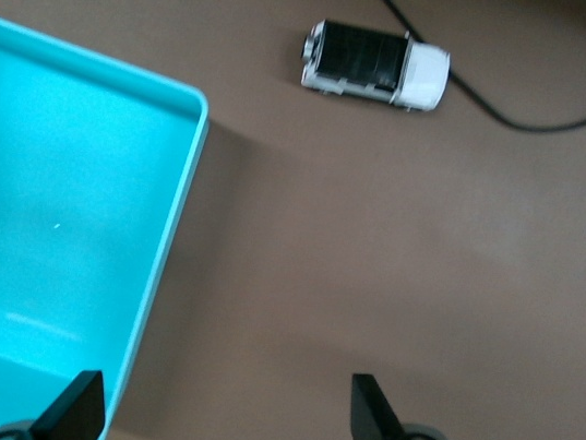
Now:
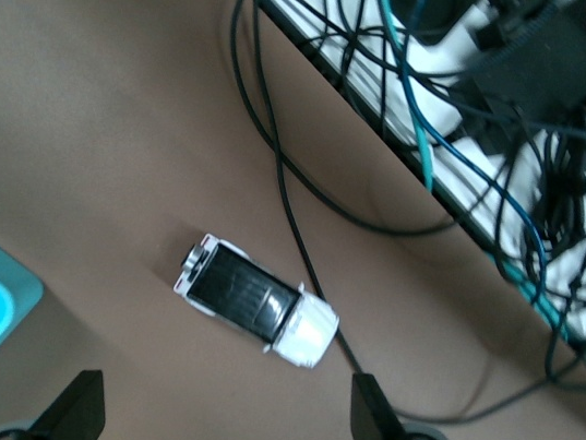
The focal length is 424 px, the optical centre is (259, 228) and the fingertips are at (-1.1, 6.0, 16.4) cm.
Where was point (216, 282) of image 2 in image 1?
[334, 51]
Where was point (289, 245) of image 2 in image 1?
[385, 13]
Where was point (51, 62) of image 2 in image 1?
out of view
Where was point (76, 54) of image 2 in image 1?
out of view
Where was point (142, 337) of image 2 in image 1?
[293, 133]
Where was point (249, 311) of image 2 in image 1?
[368, 69]
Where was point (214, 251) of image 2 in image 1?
[324, 30]
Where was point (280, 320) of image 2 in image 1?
[396, 68]
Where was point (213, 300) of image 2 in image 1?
[336, 68]
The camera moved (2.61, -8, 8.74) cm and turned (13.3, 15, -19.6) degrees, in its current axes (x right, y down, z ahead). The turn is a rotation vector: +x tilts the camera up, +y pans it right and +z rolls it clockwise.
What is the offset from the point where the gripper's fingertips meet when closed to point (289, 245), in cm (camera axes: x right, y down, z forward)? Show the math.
Same point in image 1: (385, 13)
Lens distortion: small
Corrected for the turn = (385, 13) rotated by (-13.3, -15, 19.6) degrees = (308, 161)
Parallax in y = 161 - 245 = -84 px
Pixels from centre = 161 - 228 = -67 px
Depth = (focal length × move down - pixels from centre × move ahead) / parallax = (424 × (-8) - (-67) × 8.74) / (-84) = (-3392 - (-585.58)) / (-84) = -2806.42 / (-84) = 33.4 cm
Right of the camera = (x - centre x) × depth / focal length = (289 - 259) × 33.4 / 424 = 2.4 cm
Down from the camera = (y - centre y) × depth / focal length = (245 - 228) × 33.4 / 424 = 1.3 cm
Offset = (right, down, depth) - fingertips = (2.4, 1.3, 33.4) - (-1.1, 6.0, 16.4) = (3.5, -4.7, 17.0) cm
Would closing now pinch that exact spot? no
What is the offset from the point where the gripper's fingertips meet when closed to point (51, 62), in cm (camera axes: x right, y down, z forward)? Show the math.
Same point in image 1: out of view, so can't triangulate
Depth by eye ≈ 29.6 cm
Right of the camera = (x - centre x) × depth / focal length = (51 - 259) × 29.6 / 424 = -14.5 cm
Down from the camera = (y - centre y) × depth / focal length = (62 - 228) × 29.6 / 424 = -11.6 cm
Offset = (right, down, depth) - fingertips = (-14.5, -11.6, 29.6) - (-1.1, 6.0, 16.4) = (-13.4, -17.6, 13.2) cm
Would closing now pinch that exact spot? no
